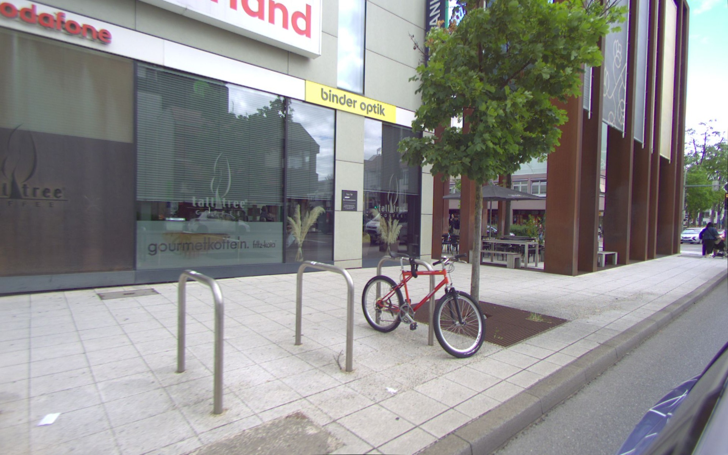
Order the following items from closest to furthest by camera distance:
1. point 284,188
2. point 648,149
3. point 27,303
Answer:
point 27,303, point 284,188, point 648,149

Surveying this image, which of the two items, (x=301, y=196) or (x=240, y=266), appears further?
(x=301, y=196)

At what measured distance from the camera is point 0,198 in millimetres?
5587

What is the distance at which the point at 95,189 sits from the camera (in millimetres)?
6340

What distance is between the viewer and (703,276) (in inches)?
407

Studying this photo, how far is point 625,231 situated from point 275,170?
12556mm

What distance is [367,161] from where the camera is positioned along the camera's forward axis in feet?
33.5

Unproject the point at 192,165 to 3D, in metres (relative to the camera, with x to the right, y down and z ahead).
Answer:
(-3.27, -1.07, 7.35)

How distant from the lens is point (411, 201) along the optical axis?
11.6 m

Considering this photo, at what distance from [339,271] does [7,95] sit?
6.62 m

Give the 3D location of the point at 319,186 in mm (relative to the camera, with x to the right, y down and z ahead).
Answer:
(-972, -866, 9317)

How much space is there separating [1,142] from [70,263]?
6.42 feet

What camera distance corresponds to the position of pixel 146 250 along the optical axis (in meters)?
6.84

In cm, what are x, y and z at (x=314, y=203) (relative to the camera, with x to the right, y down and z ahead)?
(-111, -49, 944)

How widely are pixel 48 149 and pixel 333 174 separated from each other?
5514 mm

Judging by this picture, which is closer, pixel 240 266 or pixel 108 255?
pixel 108 255

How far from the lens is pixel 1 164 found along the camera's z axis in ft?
18.3

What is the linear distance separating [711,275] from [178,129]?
14.3 metres

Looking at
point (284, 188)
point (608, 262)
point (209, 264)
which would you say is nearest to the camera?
point (209, 264)

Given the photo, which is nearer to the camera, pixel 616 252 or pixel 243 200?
pixel 243 200

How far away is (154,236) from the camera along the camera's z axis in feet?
22.7

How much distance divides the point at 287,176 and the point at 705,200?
201 feet

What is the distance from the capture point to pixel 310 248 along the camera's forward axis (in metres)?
9.83
